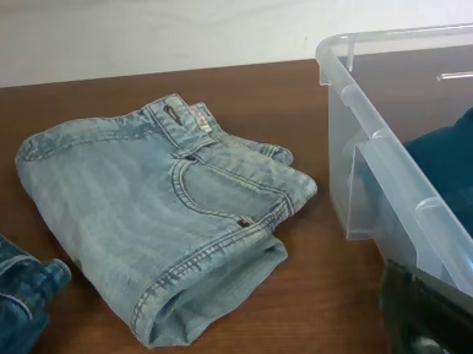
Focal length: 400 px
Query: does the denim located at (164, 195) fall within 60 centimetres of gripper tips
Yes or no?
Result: yes
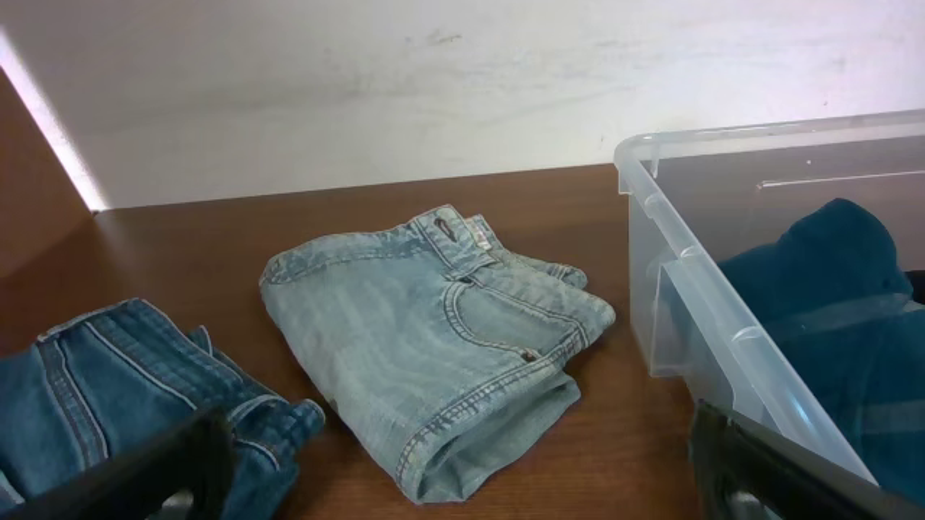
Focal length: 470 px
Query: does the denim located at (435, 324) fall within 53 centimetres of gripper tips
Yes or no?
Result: yes
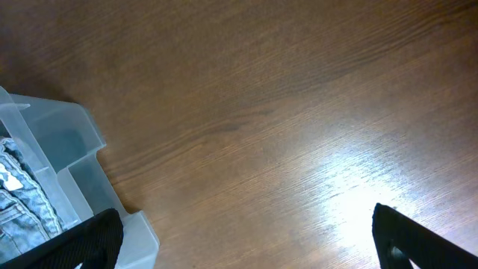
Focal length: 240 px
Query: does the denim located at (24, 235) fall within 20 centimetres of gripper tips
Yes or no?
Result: no
